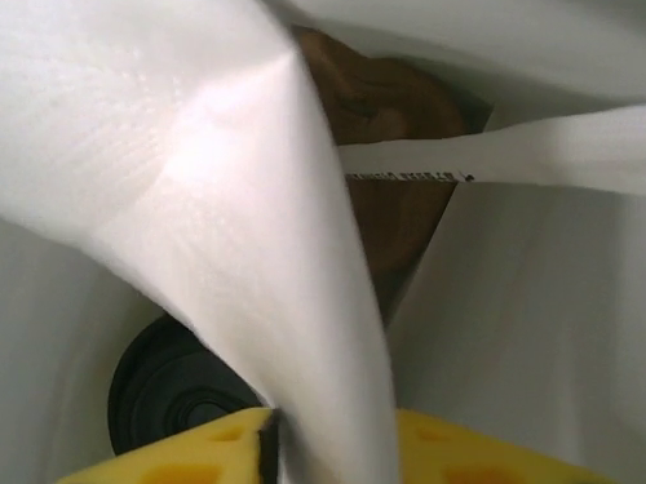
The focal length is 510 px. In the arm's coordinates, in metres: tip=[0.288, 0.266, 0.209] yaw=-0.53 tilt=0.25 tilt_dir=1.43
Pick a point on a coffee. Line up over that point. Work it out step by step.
Coffee: pixel (169, 386)
Going straight down, the gripper lands at: (327, 431)
Gap right in the picture ~ -0.065 m
Gap up in the picture ~ -0.034 m, ignoring height (the point only appears above the landing spot because of the viewpoint)
Picture right, in the arm's axes = (cos(yaw), sin(yaw)) = (cos(-0.53), sin(-0.53)) = (0.863, -0.506)
Picture up, in the arm's axes = (-sin(yaw), cos(yaw)) = (0.506, 0.863)
Move = gap right * picture right + gap up * picture up = -0.065 * (0.863, -0.506) + (-0.034) * (0.506, 0.863) = (-0.073, 0.004) m
Target = tip + move = (0.288, 0.266) + (-0.073, 0.004) = (0.215, 0.270) m
Distance to move = sqrt((-0.073)**2 + 0.004**2) = 0.073 m
Lined up before the move (within 0.02 m)? 0.073 >= 0.02, so no
